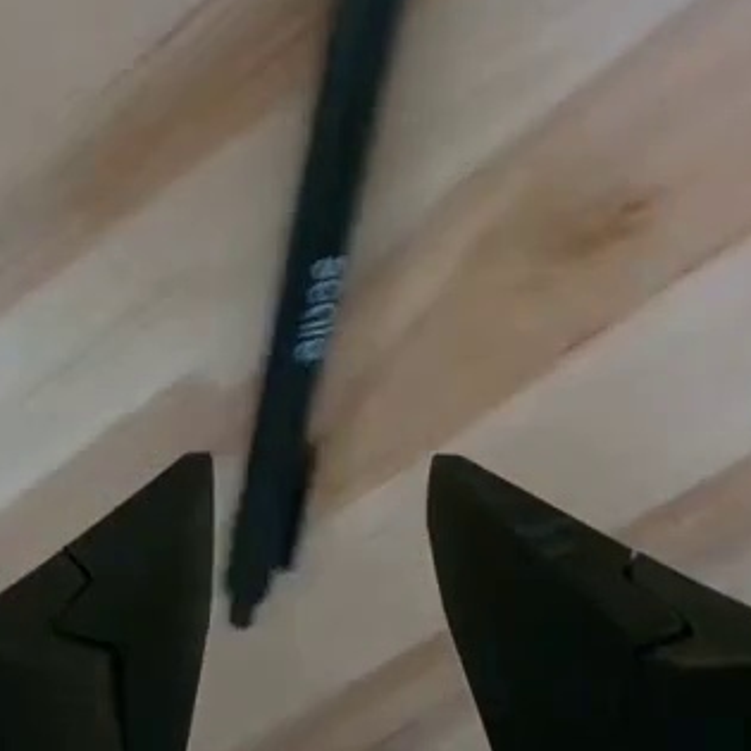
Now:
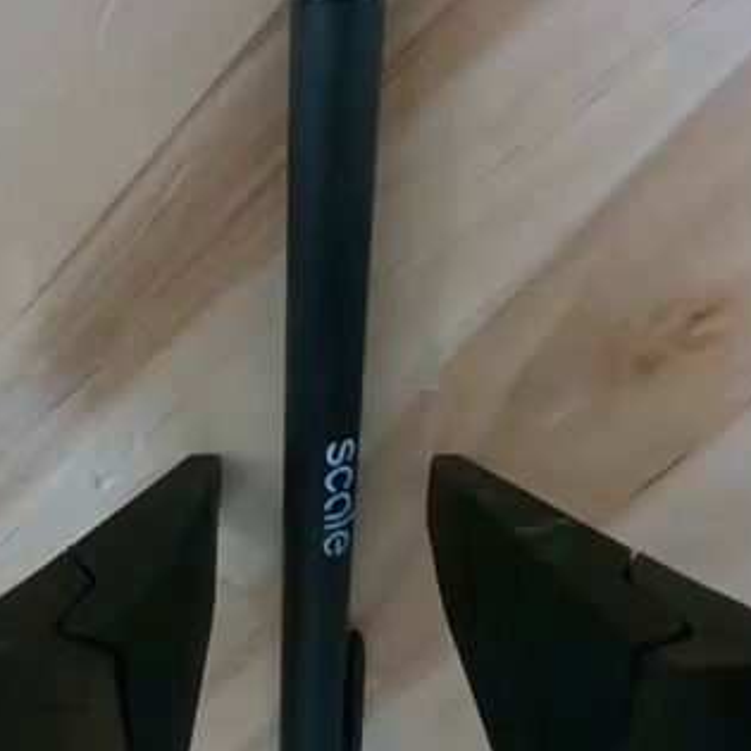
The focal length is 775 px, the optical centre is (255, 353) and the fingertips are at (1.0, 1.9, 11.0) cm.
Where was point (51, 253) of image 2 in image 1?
[94, 76]
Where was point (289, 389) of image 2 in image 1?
[296, 220]
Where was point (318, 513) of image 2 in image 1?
[298, 321]
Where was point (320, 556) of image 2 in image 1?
[292, 361]
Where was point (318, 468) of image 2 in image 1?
[302, 280]
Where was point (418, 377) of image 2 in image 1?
[398, 221]
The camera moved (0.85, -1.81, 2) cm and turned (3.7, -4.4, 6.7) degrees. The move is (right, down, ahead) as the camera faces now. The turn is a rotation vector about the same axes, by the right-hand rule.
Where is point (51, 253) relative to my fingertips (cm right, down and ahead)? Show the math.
Match in image 1: (94, 76)
Lens distortion: small
Corrected for the turn = (94, 76) rotated by (-3.7, 4.4, -6.7) degrees = (131, 151)
Shift in y = 151 − 253 = -102 px
Pixels from centre = 151 − 353 = -202 px
Depth = (focal length × move down − pixels from centre × move ahead) / shift = (775 × (-1.81) − (-202) × 2) / (-102) = (-1402.75 − (-404)) / (-102) = -998.75 / (-102) = 9.8 cm
Right of the camera = (x − centre x) × depth / focal length = (51 − 255) × 9.8 / 775 = -2.6 cm
Down from the camera = (y − centre y) × depth / focal length = (253 − 353) × 9.8 / 775 = -1.3 cm
From the fingertips = (right, down, depth) − fingertips = (-2.6, -1.3, 9.8) − (1.0, 1.9, 11.0) = (-3.6, -3.2, -1.2) cm
Between the fingers? no
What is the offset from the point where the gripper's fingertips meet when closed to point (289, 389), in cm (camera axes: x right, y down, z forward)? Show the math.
Match in image 1: (296, 220)
Lens distortion: small
Corrected for the turn = (296, 220) rotated by (-3.7, 4.4, -6.7) degrees = (342, 263)
Shift in y = 263 − 389 = -126 px
Pixels from centre = 263 − 353 = -90 px
Depth = (focal length × move down − pixels from centre × move ahead) / shift = (775 × (-1.81) − (-90) × 2) / (-126) = (-1402.75 − (-180)) / (-126) = -1222.75 / (-126) = 9.7 cm
Right of the camera = (x − centre x) × depth / focal length = (289 − 255) × 9.7 / 775 = 0.4 cm
Down from the camera = (y − centre y) × depth / focal length = (389 − 353) × 9.7 / 775 = 0.5 cm
From the fingertips = (right, down, depth) − fingertips = (0.4, 0.5, 9.7) − (1.0, 1.9, 11.0) = (-0.6, -1.4, -1.3) cm
Between the fingers? maybe
